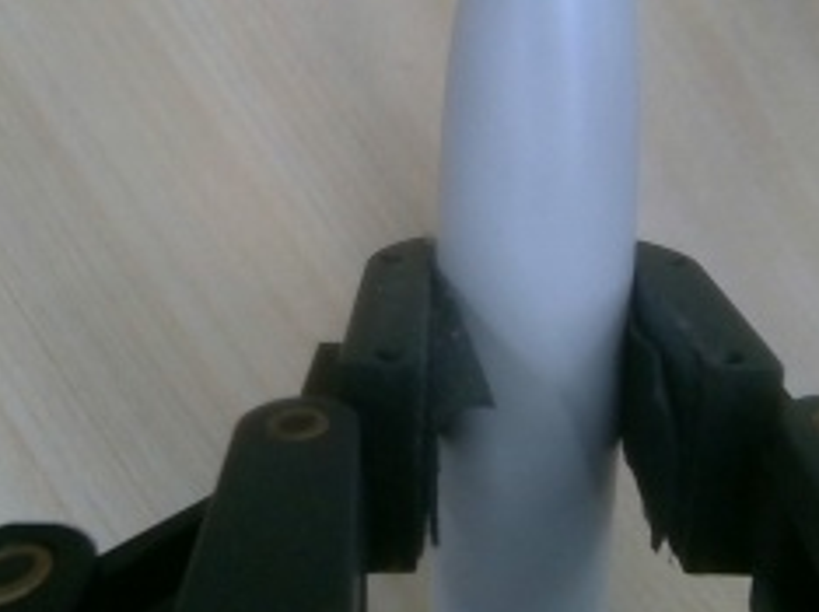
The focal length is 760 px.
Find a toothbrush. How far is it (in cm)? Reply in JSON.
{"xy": [533, 246], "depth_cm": 8.4}
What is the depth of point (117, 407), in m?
0.146
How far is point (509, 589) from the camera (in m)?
0.091
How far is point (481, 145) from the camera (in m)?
0.085
